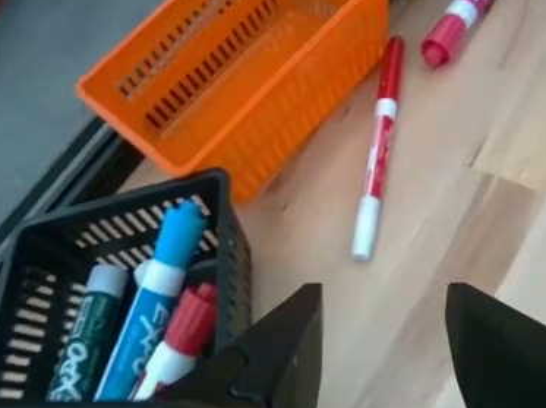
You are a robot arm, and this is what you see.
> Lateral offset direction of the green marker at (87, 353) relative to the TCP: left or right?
left
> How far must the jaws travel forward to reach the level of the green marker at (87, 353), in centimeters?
8.3 cm
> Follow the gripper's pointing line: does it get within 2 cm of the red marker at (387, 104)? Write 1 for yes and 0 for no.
0
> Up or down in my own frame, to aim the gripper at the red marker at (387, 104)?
up
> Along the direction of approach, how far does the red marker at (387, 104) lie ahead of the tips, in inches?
6.3 in
